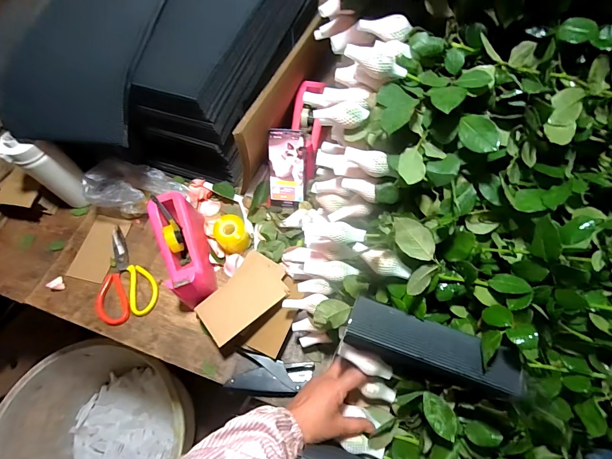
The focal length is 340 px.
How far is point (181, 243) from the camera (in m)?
0.586
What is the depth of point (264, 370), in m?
0.551
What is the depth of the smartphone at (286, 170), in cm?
68.1
